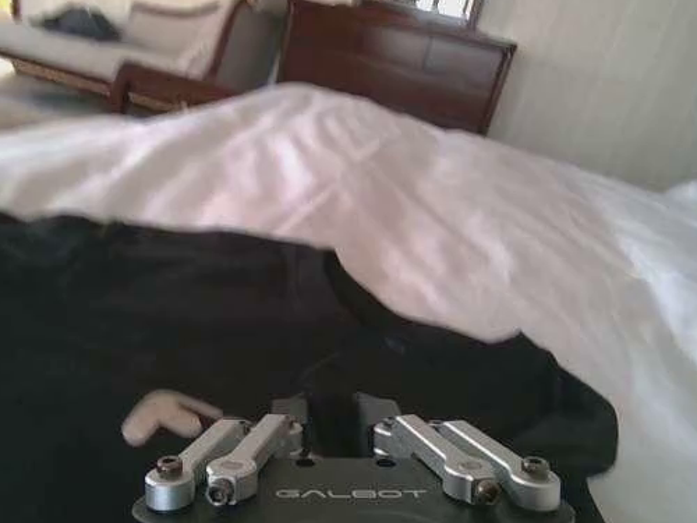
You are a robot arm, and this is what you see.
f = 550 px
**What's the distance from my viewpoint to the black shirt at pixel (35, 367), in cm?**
approx. 26.9 cm

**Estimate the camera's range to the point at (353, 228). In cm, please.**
approx. 57.1 cm

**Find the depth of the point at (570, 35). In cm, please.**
approx. 305.0 cm

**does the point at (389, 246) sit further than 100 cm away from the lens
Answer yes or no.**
no

